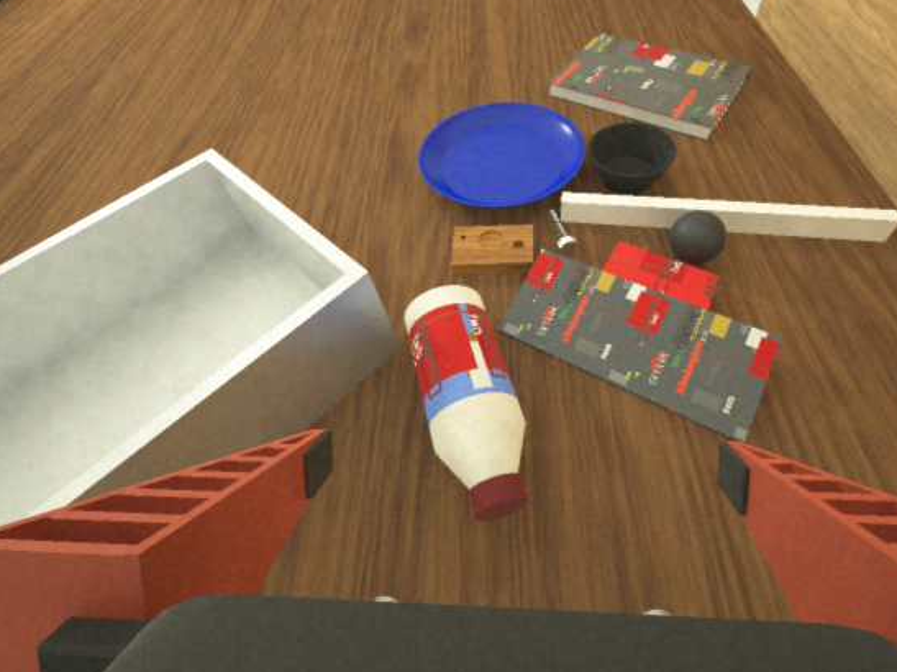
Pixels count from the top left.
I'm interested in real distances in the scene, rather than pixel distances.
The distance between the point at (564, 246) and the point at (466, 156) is 152 mm.
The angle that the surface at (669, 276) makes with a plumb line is 90 deg.
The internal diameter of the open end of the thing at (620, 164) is 70 mm.
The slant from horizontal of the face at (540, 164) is 0 deg.
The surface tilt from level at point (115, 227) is 90 deg.
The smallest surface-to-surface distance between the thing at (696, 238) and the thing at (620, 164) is 45 mm.
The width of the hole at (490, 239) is 20 mm.
